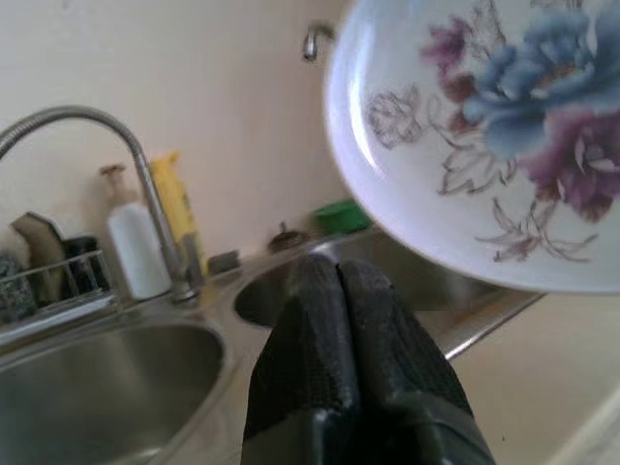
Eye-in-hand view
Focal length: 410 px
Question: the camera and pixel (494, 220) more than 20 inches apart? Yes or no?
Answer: No.

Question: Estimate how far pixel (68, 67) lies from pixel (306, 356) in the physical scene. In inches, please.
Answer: Roughly 25.7 inches.

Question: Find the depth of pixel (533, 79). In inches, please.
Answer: Roughly 6.6 inches.

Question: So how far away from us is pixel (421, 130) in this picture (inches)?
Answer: Roughly 7.6 inches.

